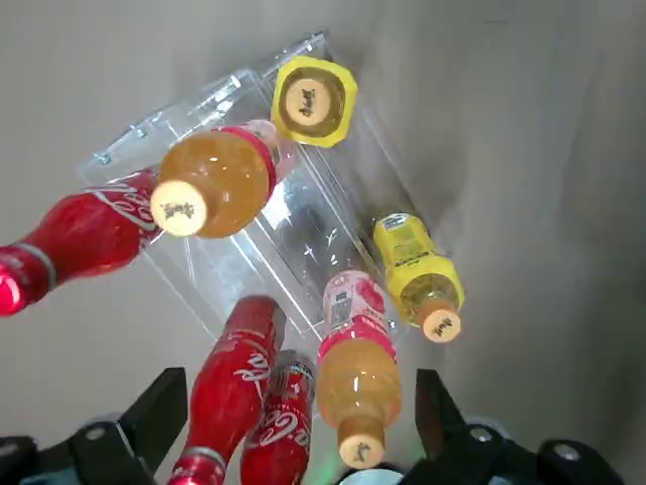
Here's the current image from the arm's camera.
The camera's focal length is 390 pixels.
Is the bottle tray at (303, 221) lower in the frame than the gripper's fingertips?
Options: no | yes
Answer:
no
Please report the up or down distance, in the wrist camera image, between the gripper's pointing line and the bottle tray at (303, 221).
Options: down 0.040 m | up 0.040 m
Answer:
up 0.040 m
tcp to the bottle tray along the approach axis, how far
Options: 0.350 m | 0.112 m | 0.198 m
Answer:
0.350 m
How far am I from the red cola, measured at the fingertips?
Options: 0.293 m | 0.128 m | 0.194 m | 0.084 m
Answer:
0.128 m
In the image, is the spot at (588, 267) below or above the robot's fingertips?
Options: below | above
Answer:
above
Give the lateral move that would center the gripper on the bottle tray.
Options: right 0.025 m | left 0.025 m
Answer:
left 0.025 m
